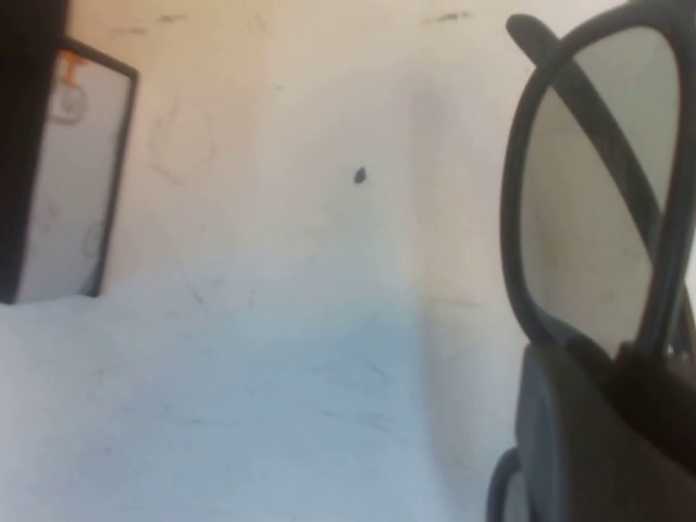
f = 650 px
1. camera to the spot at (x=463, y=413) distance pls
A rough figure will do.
172 mm
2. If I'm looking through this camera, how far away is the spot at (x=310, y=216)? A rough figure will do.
178 mm
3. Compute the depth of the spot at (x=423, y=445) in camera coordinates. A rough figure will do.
174 mm
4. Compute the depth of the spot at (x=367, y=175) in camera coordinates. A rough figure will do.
175 mm
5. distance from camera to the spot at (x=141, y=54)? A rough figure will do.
187 mm
